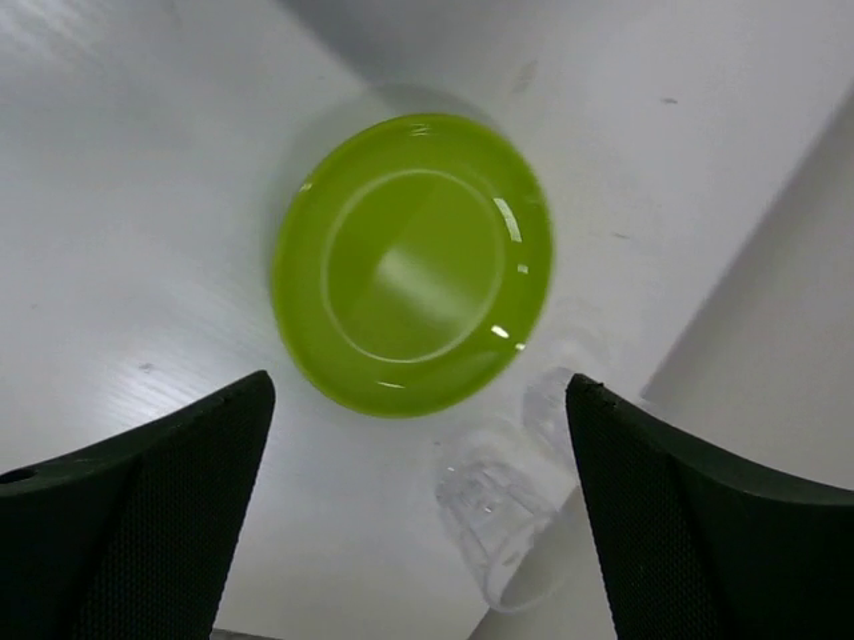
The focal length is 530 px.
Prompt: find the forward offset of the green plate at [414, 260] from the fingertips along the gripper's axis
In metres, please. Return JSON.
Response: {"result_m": 0.107}

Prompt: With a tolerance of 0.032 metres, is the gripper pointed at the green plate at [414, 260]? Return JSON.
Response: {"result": false}

